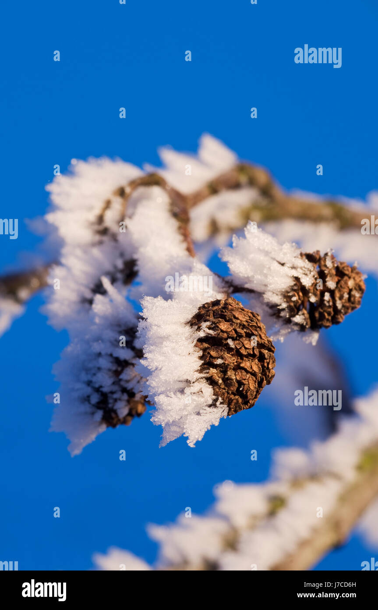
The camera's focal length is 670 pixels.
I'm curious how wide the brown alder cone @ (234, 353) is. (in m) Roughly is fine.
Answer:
About 0.01 m.
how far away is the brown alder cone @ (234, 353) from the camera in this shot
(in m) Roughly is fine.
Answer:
About 0.10 m.
